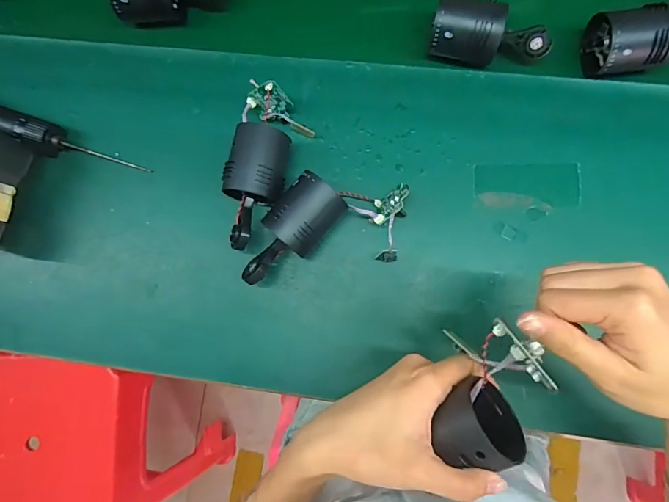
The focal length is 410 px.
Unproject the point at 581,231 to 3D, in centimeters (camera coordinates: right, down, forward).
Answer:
(24.0, -1.9, 40.0)

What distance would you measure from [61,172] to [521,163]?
480mm

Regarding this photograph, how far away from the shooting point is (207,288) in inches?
16.49

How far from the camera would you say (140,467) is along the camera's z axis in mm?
732

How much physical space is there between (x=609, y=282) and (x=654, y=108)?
288 millimetres

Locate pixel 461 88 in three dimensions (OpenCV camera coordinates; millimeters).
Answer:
(130, -168, 424)

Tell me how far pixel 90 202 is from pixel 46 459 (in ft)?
1.686

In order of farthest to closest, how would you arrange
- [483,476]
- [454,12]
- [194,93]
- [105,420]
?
[105,420] → [194,93] → [454,12] → [483,476]

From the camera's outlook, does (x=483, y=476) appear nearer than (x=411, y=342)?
Yes

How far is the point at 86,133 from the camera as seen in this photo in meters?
0.443

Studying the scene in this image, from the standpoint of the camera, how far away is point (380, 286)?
0.406 meters

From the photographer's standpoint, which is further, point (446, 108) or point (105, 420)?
point (105, 420)

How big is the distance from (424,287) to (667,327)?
21.4cm

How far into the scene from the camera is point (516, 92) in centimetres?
41.9

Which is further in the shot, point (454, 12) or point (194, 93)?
point (194, 93)

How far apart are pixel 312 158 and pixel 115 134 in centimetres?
21.7

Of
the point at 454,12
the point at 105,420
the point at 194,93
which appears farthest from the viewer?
the point at 105,420

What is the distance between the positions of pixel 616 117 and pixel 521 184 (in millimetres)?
111

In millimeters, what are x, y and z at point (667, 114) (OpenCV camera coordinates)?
(326, -133, 404)

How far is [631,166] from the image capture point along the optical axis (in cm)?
40.4

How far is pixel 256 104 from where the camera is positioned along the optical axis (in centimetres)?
41.7

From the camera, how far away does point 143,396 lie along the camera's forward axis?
29.14 inches

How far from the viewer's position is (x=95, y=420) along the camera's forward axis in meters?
0.674
